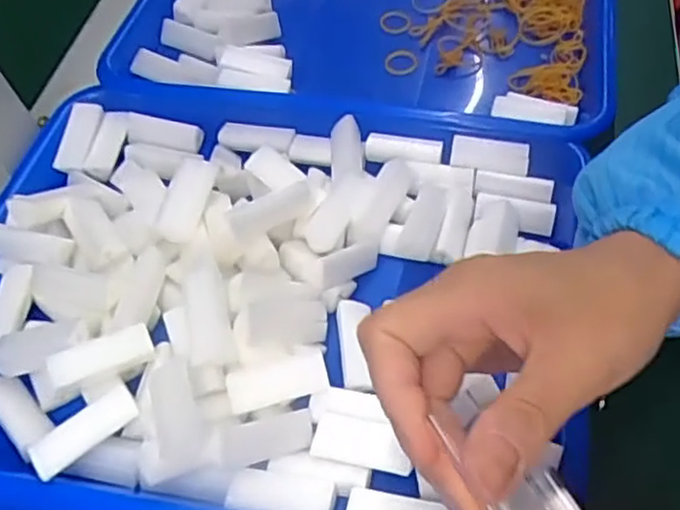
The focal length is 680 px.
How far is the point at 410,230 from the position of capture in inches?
14.63

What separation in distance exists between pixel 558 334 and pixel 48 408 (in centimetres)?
25.7

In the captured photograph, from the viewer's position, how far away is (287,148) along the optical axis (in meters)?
0.42

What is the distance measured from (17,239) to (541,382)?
0.29 metres

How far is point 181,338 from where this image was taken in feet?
1.12

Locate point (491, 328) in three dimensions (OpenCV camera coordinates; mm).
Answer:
(54, 26, 238)

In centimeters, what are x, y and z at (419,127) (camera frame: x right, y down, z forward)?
(4.8, -7.7, 40.6)

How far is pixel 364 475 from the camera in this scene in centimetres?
30.4

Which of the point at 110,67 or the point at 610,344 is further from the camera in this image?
the point at 110,67

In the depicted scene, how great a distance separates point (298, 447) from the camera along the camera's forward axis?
320mm

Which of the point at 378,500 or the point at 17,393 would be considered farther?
the point at 17,393

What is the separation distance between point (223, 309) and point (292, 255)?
1.96 inches

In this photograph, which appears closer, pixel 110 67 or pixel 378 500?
pixel 378 500

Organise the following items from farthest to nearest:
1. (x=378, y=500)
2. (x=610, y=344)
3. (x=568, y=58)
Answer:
(x=568, y=58) > (x=378, y=500) > (x=610, y=344)

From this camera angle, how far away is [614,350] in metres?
0.23

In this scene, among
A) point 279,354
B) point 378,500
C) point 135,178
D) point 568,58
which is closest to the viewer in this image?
point 378,500

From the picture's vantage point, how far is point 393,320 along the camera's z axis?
0.24 m

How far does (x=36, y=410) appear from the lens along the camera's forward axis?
0.35 meters

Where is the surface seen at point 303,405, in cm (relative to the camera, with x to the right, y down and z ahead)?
(-1.6, 7.0, 32.7)

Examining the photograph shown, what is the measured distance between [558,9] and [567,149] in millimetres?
147

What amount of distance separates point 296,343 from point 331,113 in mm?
148

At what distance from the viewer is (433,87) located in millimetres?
455

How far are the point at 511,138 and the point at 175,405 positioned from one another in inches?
9.19
